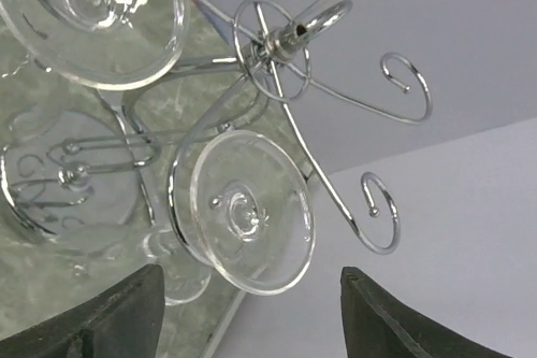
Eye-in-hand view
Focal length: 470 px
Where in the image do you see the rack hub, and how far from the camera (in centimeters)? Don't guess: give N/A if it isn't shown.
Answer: (284, 37), 23.4 centimetres
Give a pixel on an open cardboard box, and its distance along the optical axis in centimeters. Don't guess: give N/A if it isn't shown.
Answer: N/A
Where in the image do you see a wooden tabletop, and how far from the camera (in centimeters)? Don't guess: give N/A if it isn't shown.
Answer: N/A
